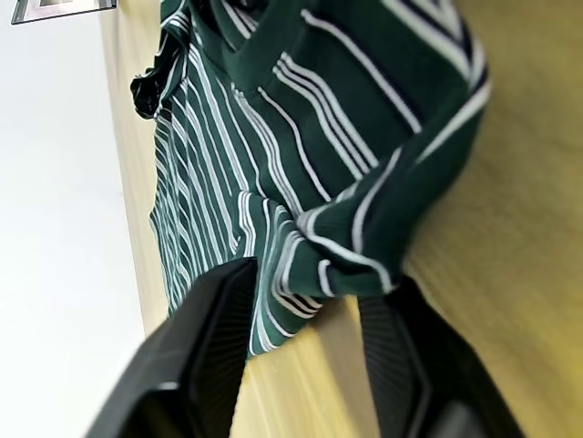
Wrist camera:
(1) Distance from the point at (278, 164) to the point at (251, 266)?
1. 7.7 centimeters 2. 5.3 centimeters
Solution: 2
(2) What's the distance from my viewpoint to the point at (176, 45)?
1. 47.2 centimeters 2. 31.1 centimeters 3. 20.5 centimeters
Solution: 3
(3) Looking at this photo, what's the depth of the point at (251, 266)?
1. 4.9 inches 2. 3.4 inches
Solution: 2
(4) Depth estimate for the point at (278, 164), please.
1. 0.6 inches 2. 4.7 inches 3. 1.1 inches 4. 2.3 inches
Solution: 2
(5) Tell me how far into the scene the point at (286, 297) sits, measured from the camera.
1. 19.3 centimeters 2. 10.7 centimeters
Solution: 2
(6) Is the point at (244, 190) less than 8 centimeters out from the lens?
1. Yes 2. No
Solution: 2
